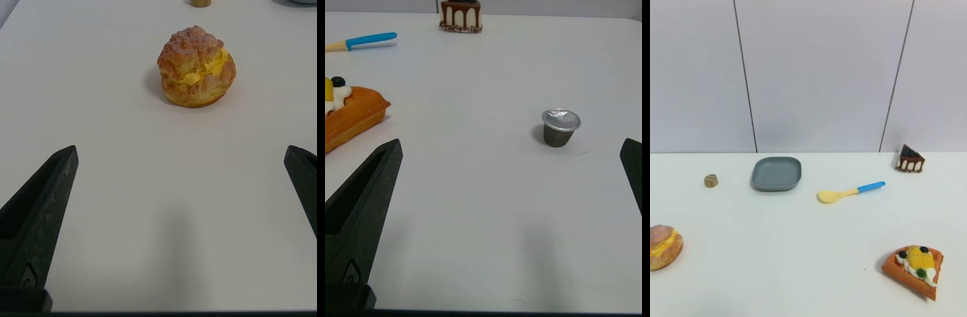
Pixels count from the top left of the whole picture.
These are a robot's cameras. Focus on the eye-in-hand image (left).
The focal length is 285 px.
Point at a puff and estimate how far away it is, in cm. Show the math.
Location: (196, 67)
Edge pixels: (162, 48), (226, 92)
Size in the image = sqrt((226 - 162)^2 + (92 - 48)^2) = 78 px
True size: about 7.5 cm
Distance from the camera = focal length * true size / size in the image = 285 * 7.5 / 78 = 27.4 cm
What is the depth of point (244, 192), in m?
0.23
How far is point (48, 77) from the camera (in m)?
0.34
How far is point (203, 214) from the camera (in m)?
0.21
